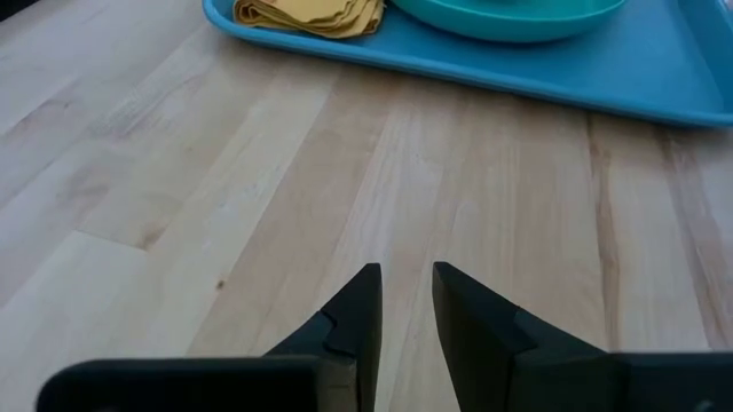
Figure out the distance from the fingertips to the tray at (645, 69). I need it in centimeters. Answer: Distance is 32.7 centimetres.
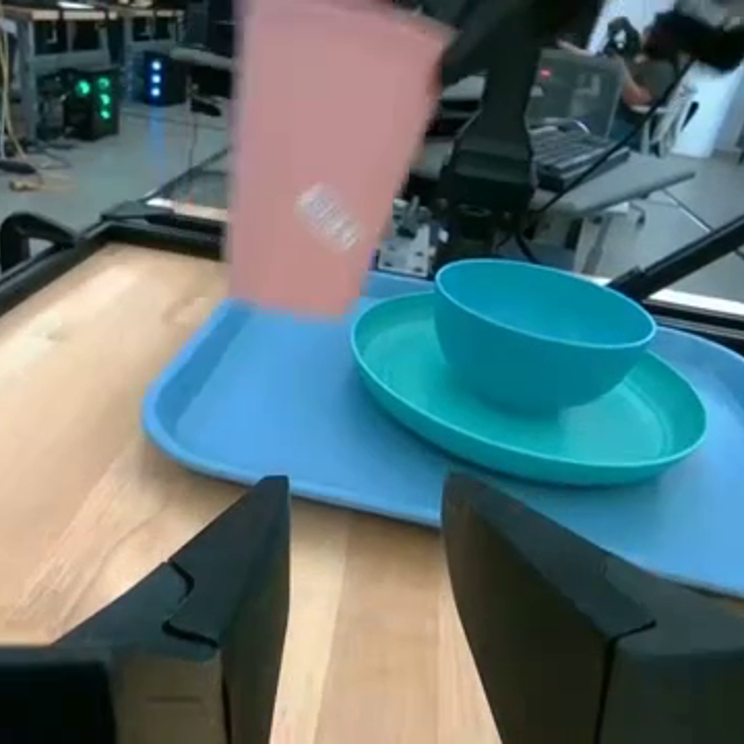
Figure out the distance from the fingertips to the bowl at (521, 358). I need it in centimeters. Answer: Distance is 34.6 centimetres.
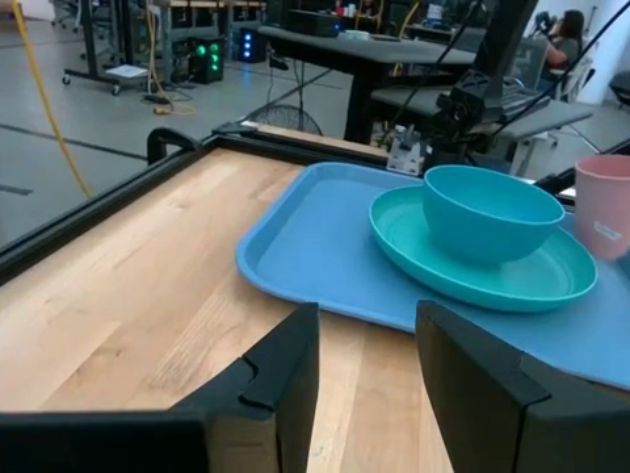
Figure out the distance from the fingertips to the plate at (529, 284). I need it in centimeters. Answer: Distance is 40.7 centimetres.
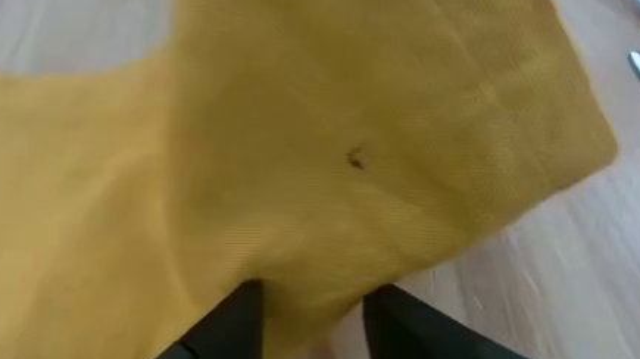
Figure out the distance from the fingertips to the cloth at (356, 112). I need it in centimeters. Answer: Distance is 4.4 centimetres.
